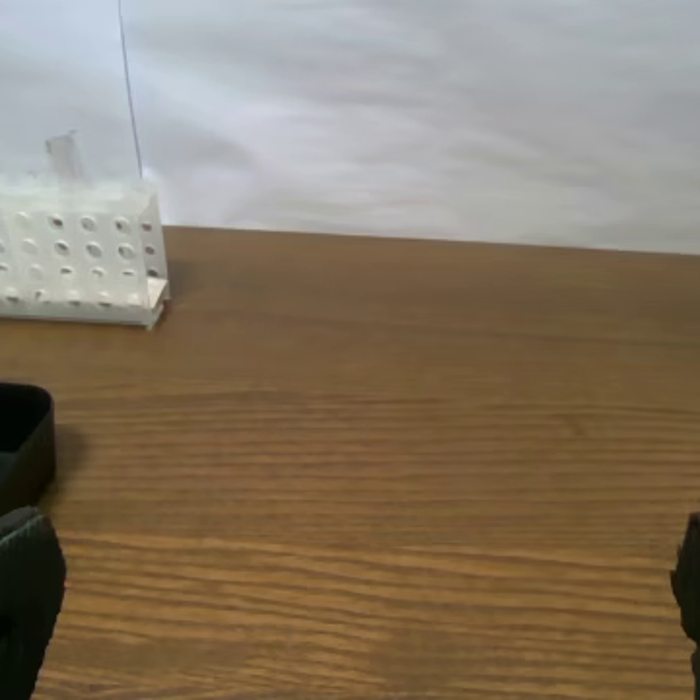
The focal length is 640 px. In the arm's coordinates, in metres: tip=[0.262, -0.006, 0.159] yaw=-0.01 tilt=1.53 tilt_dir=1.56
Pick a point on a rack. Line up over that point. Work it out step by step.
Rack: pixel (20, 247)
Where the gripper would land: below the picture
Offset right in the picture ~ -0.241 m
Offset up in the picture ~ 0.339 m
Picture right, in the arm's axes = (cos(yaw), sin(yaw)) = (cos(-0.01), sin(-0.01)) = (1.000, -0.010)
Picture up, in the arm's axes = (-sin(yaw), cos(yaw)) = (0.010, 1.000)
Move = offset right * picture right + offset up * picture up = -0.241 * (1.000, -0.010) + 0.339 * (0.010, 1.000) = (-0.238, 0.341) m
New position = tip + move = (0.262, -0.006) + (-0.238, 0.341) = (0.024, 0.335) m
Distance to move = sqrt((-0.238)**2 + 0.341**2) = 0.416 m
Already lined up (within 0.02 m)? 0.416 >= 0.02, so no
